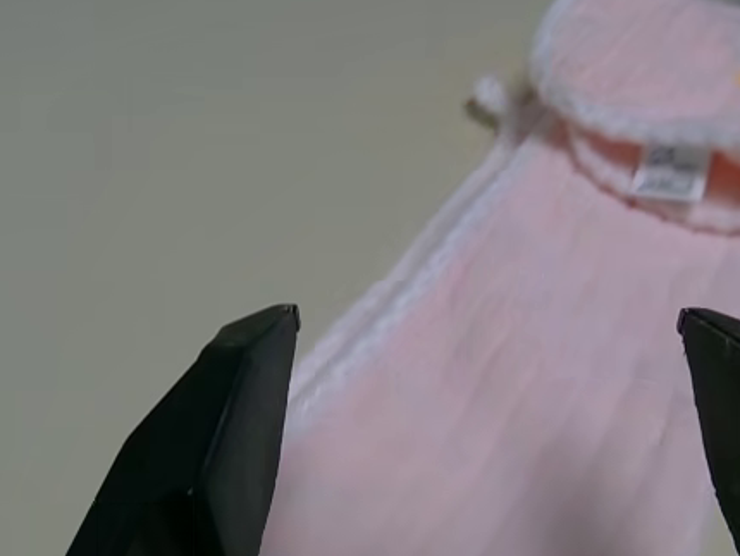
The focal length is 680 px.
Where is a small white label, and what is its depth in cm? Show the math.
Position in the image: (672, 174)
Edge pixels: (639, 168), (707, 177)
Size in pixels = sqrt((707 - 639)^2 + (177 - 168)^2) = 69 px
Actual size: about 2.6 cm
Depth = focal length * actual size / size in pixels = 680 * 2.6 / 69 = 25.6 cm
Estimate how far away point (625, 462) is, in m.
0.197
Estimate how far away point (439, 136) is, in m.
0.322
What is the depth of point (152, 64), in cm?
38.0
